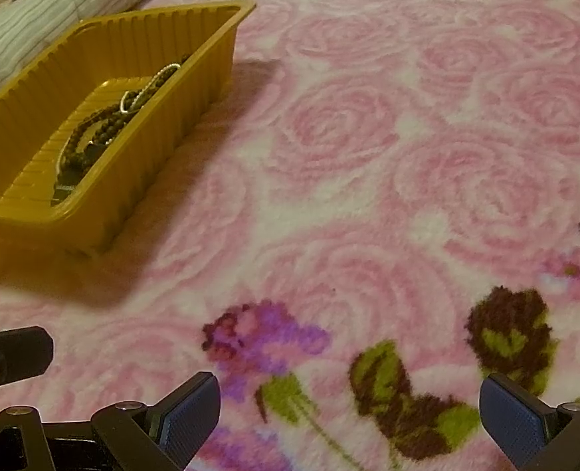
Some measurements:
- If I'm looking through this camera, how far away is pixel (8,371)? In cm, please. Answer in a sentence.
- The distance between the lens and pixel (8,371) is 15.5 cm.
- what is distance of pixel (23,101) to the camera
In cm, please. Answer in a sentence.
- The estimated depth of pixel (23,101) from the camera is 39.3 cm.
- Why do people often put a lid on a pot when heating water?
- A lid keeps heat in, so the water boils sooner.
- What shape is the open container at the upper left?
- It is roughly rectangular, with slanted sides and rounded corners.
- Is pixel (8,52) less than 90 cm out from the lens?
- yes
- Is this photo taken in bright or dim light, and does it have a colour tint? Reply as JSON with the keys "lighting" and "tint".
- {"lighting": "dim", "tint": "yellowish"}
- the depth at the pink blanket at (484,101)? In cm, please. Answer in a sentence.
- From where the picture was taken, the pink blanket at (484,101) is about 32.5 cm away.
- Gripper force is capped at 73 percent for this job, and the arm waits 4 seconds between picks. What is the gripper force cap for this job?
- 73 percent
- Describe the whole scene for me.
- A yellow plastic bin sits at the upper left on a soft pink and cream fabric with a rose pattern and some purple flowers and green leaves. Inside the bin is a dark, cord-like or beaded item with a lighter loop. Black parts of a gripper show along the bottom edge.
